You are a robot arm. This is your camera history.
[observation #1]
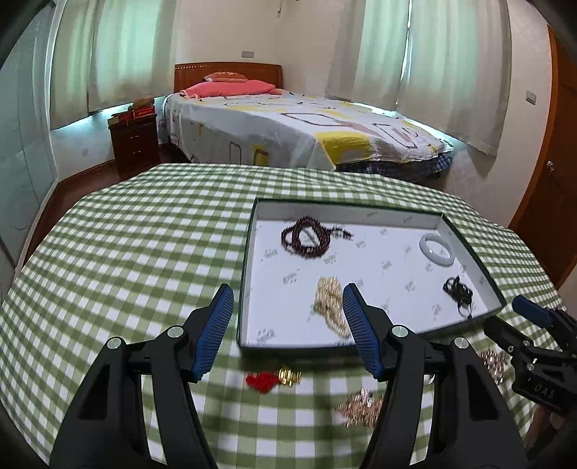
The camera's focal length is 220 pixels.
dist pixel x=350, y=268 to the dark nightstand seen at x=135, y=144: 205 centimetres.
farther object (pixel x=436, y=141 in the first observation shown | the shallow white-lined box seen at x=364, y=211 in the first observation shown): Pixel x=436, y=141 in the first observation shown.
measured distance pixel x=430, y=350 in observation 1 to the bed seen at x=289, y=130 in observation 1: 60 centimetres.
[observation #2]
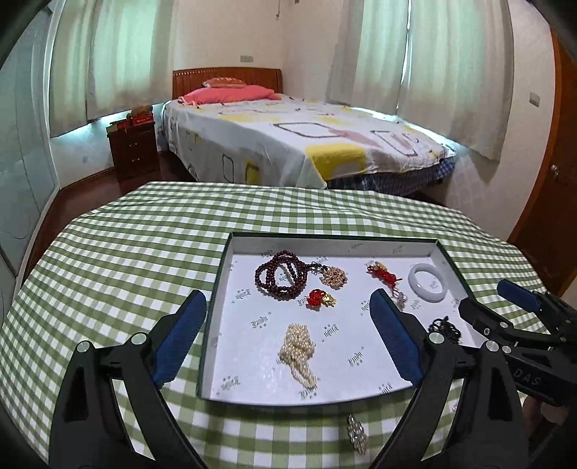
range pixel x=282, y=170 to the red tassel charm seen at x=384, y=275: 39 centimetres.
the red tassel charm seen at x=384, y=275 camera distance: 28 centimetres.
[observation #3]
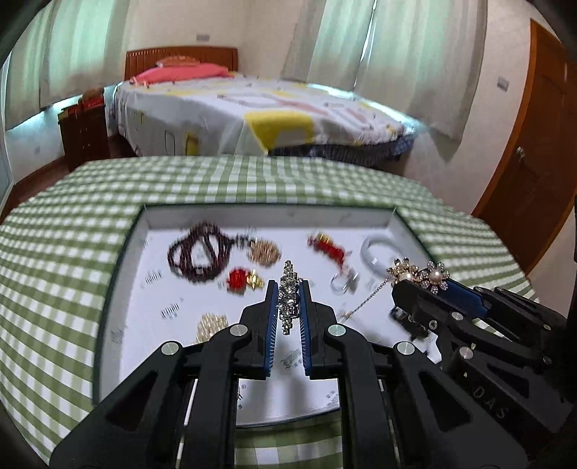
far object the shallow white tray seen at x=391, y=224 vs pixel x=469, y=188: Pixel x=469, y=188.
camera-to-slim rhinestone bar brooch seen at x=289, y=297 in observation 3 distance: 12 centimetres.
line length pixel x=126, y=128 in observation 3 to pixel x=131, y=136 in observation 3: 11 centimetres.
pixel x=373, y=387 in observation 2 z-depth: 17 centimetres.
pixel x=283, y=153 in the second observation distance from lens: 54 centimetres.
